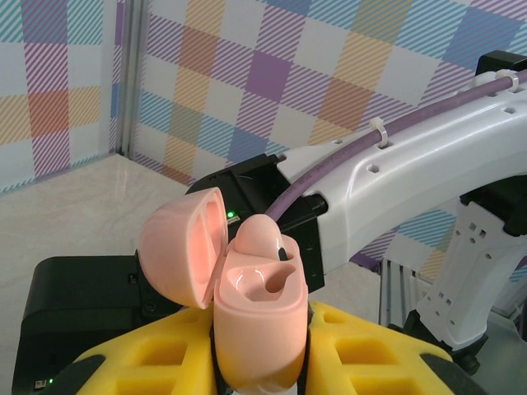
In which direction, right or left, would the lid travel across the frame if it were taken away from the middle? left
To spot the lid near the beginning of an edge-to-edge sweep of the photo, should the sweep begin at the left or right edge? left
